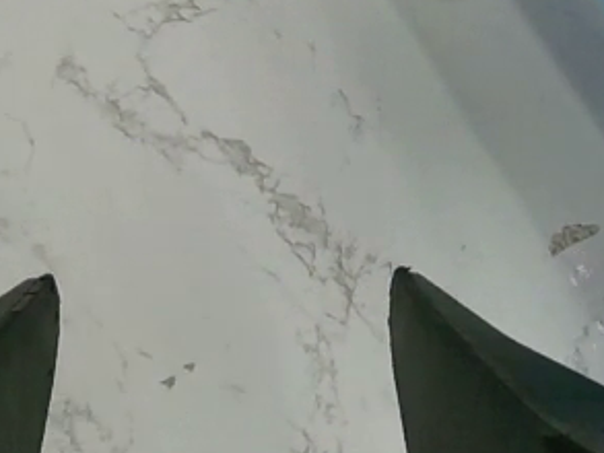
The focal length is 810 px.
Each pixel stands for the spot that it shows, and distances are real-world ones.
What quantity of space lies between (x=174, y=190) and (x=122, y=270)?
0.149 feet

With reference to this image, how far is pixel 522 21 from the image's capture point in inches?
10.34

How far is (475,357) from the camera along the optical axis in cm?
10.3

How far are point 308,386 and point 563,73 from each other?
0.144 metres

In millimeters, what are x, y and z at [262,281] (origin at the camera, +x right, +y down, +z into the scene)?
(-16, 21, 315)

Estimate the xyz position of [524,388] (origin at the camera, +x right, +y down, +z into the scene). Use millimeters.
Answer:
(25, 18, 94)

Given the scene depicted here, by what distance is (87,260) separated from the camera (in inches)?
13.98

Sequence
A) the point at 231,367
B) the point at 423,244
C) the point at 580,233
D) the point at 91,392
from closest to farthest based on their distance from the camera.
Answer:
the point at 580,233 < the point at 423,244 < the point at 231,367 < the point at 91,392

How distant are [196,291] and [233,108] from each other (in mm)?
76

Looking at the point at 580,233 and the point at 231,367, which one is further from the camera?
the point at 231,367

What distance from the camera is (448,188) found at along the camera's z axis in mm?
279

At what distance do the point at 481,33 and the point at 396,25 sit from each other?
3.0 cm

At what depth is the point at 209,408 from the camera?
33.3 cm

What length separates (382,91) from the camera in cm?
28.6

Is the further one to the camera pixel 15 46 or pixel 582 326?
pixel 15 46

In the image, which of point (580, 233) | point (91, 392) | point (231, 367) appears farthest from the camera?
point (91, 392)

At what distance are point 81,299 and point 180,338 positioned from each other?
5.6 cm

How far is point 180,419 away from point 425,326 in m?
0.236

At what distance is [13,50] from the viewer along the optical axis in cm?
36.5

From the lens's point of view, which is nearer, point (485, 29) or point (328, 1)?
point (485, 29)

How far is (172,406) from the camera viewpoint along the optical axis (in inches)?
13.42

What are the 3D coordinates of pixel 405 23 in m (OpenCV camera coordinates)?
(0.035, -0.070, 0.280)

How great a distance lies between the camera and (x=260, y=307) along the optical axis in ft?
1.040
